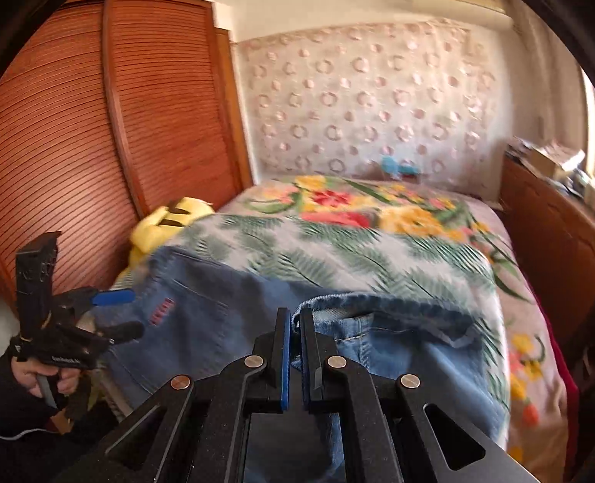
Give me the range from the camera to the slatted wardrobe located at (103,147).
The depth is 64.6 centimetres.
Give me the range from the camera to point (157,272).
The depth is 35.6 centimetres.
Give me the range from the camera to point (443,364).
The depth is 18.9 centimetres.
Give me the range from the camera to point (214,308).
The depth is 27.9 centimetres.
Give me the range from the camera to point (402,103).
The depth is 156.9 centimetres.
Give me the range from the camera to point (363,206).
The depth is 113.1 centimetres.
